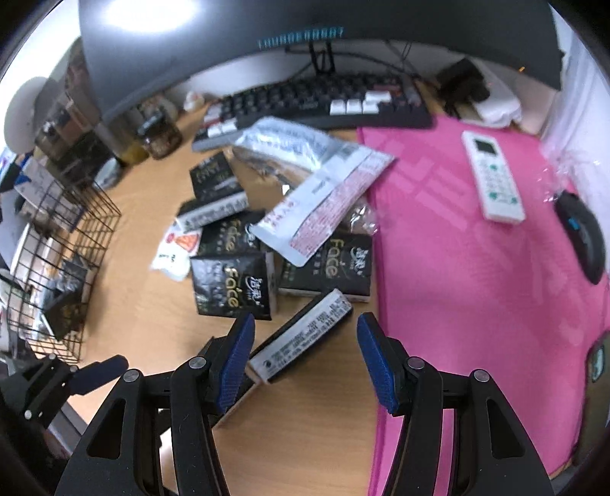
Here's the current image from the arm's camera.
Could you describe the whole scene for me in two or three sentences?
Black gripper fingers with blue tips reach over a cluttered wooden desk, where several small black boxes, some marked "Face", are piled with a silvery packet on top. A keyboard and a dark monitor sit at the back, and a wire basket stands on the left. To the right, a bright pink mat holds a white remote control, with a black computer mouse near its edge.
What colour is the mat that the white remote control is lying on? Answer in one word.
Pink
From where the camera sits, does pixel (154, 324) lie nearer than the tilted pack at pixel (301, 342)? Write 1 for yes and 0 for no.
0
